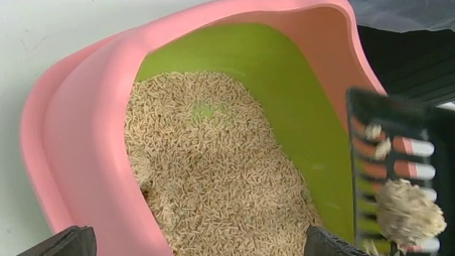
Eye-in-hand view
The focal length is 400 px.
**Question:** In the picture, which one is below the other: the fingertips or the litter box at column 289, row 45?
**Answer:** the fingertips

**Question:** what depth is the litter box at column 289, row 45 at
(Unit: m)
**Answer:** 0.352 meters

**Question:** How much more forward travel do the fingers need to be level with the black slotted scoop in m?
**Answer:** 0.086 meters

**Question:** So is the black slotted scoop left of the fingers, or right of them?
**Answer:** right

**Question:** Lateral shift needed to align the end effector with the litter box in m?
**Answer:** 0.080 meters to the right

